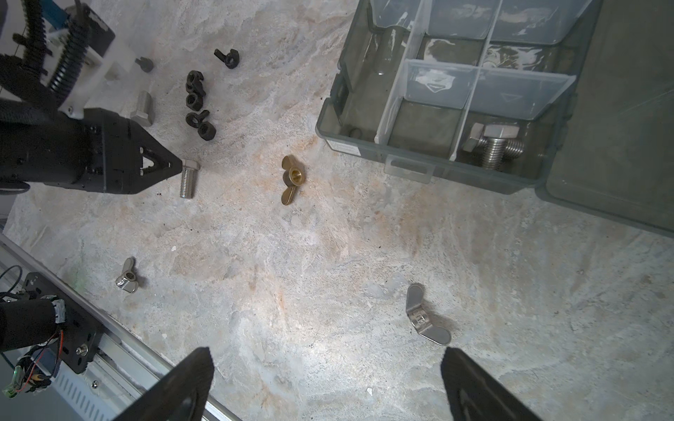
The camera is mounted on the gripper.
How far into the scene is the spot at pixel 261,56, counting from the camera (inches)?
13.1 in.
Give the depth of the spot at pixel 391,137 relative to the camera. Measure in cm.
26.4 cm.
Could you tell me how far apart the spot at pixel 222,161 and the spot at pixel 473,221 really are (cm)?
31.5 cm.
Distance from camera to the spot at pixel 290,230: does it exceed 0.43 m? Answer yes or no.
No.
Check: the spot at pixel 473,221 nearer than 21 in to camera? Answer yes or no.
Yes.
